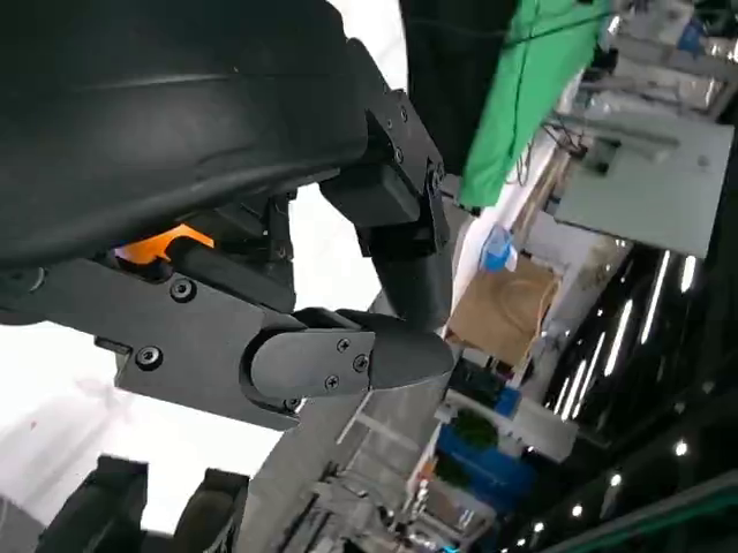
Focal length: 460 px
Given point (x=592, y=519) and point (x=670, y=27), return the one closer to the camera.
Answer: point (x=592, y=519)
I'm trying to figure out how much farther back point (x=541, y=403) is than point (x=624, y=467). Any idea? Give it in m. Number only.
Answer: 1.64
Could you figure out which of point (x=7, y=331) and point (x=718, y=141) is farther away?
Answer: point (x=718, y=141)
